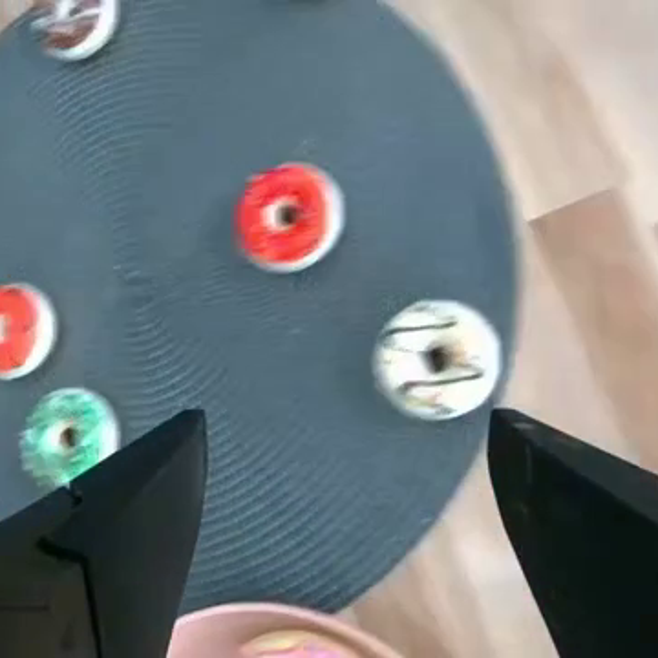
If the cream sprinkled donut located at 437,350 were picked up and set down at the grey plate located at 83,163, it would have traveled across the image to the left.
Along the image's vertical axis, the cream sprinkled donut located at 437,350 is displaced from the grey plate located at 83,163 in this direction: down.
